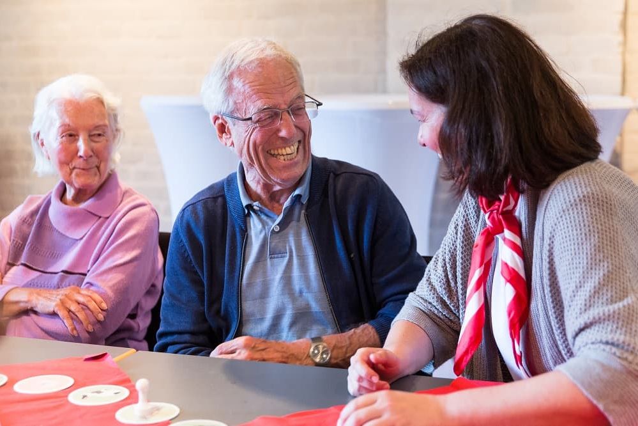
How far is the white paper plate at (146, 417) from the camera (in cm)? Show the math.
Edge pixels: (115, 414), (179, 413)
Real size ≈ 9.4 cm
Apparent size = √((179 − 115)² + (414 − 413)²) = 64 px
Focal length ≈ 750 px
Distance from the camera = focal length × real size ÷ apparent size = 750 × 9.4 ÷ 64 = 110.2 cm
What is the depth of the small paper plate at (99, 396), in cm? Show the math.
Edge pixels: (67, 398), (130, 392)
Real size ≈ 9.9 cm
Apparent size = √((130 − 67)² + (398 − 392)²) = 63 px
Distance from the camera = focal length × real size ÷ apparent size = 750 × 9.9 ÷ 63 = 117.9 cm
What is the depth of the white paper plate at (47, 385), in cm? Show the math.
Edge pixels: (13, 387), (74, 381)
Real size ≈ 10.2 cm
Apparent size = √((74 − 13)² + (387 − 381)²) = 61 px
Distance from the camera = focal length × real size ÷ apparent size = 750 × 10.2 ÷ 61 = 125.4 cm
